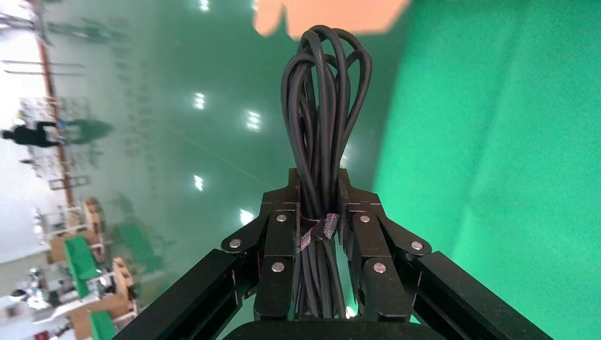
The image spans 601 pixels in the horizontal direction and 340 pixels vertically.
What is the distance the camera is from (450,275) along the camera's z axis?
0.305ft

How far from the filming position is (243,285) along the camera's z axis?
4.15 inches

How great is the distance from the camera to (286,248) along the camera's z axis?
101mm

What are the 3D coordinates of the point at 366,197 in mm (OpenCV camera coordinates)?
(32, 13, 140)

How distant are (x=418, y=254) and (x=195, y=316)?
7.2 centimetres

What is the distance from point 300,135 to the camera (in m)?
0.147

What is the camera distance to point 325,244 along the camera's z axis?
0.147 meters

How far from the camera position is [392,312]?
78 millimetres

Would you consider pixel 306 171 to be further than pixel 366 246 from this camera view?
Yes

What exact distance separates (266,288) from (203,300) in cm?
2.0

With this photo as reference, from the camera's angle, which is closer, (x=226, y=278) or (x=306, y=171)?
(x=226, y=278)

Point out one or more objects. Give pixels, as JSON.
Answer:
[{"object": "data cable", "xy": [322, 120]}]

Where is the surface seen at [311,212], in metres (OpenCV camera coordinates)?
(0.008, 0.022, 0.152)

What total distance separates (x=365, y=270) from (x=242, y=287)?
0.139 ft

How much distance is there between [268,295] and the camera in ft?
0.271

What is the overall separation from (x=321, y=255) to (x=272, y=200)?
3.8 centimetres

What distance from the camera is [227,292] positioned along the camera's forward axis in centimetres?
9.8
